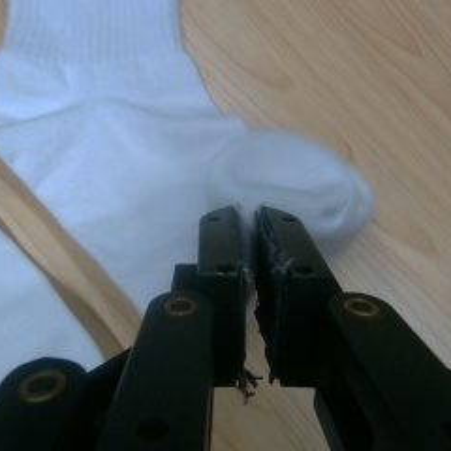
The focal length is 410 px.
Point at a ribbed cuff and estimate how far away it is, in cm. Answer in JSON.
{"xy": [70, 32], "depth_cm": 17.2}
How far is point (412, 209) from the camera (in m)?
0.170
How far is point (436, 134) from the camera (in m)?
0.179
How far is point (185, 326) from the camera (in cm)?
6.7
